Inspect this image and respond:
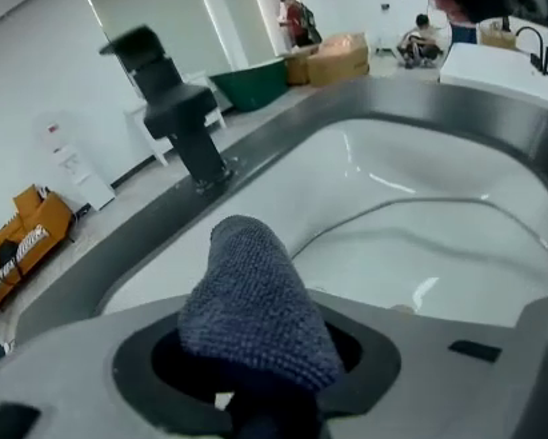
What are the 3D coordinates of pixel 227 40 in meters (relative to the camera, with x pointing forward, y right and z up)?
(2.293, -0.652, 2.704)

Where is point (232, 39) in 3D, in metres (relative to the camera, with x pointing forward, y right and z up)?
(2.328, -0.577, 2.764)

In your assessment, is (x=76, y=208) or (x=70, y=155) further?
(x=76, y=208)

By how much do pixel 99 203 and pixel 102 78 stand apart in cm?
152.3

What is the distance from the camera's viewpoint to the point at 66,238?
1695 millimetres

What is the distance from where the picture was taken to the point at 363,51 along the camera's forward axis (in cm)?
222.4

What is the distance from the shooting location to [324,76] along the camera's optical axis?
2.375 meters

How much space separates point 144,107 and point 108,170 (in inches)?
40.87

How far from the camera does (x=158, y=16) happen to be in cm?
153.0

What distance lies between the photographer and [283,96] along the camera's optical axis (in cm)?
269.2

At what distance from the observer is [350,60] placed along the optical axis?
212.6 centimetres

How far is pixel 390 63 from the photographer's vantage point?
8.866 feet

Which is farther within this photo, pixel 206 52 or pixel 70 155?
pixel 206 52

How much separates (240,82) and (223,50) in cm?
88.9

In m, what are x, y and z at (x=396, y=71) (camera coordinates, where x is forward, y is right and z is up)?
(2.374, 1.953, 2.173)

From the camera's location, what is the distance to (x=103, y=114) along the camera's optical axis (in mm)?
1686

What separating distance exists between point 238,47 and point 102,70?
6.718 ft

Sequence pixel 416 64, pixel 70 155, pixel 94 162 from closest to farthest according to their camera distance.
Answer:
1. pixel 70 155
2. pixel 94 162
3. pixel 416 64

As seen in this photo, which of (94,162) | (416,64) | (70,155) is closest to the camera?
(70,155)

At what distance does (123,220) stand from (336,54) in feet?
10.407

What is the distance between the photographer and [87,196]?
1754 millimetres

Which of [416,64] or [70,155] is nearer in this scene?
[70,155]

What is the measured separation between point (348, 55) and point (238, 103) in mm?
1668
